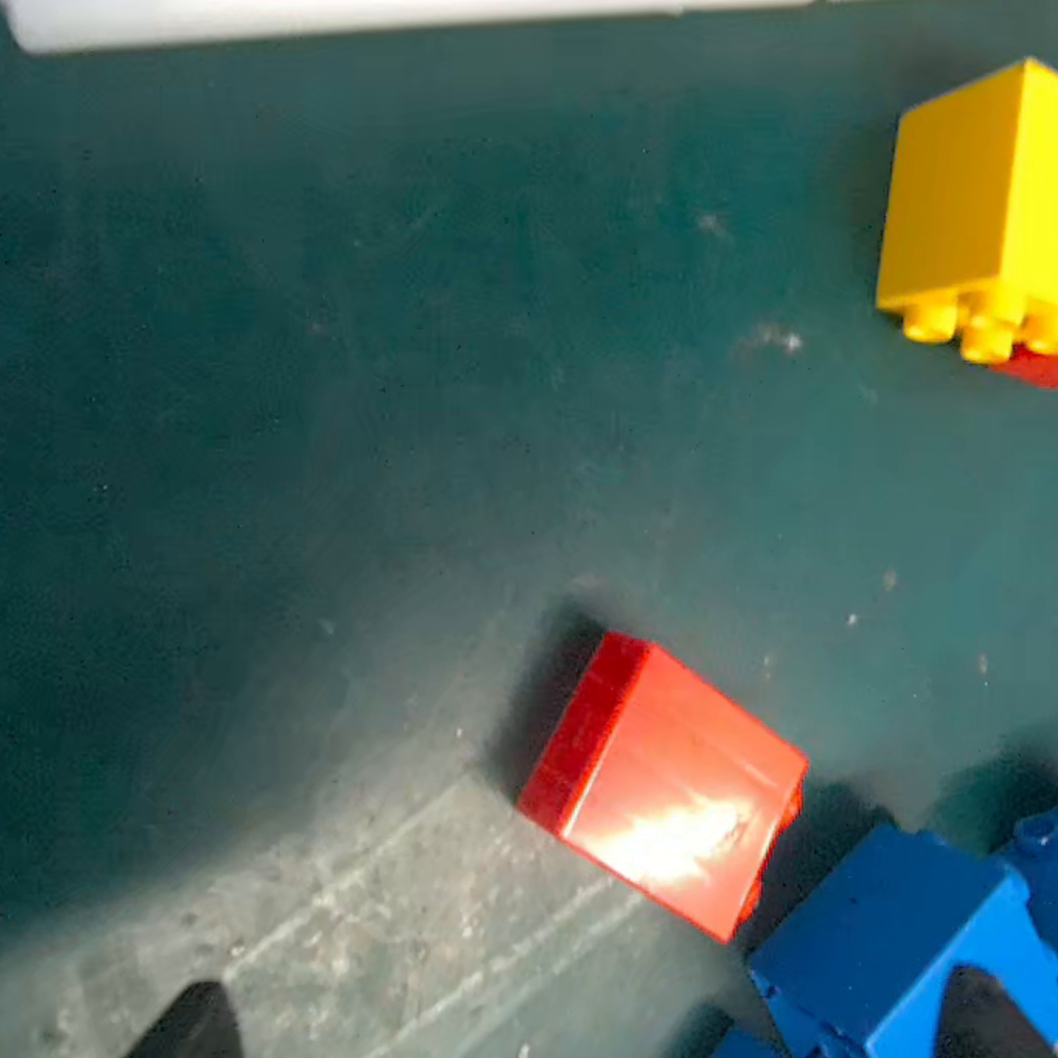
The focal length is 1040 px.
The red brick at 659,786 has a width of four centimetres.
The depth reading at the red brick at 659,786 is sixteen centimetres.
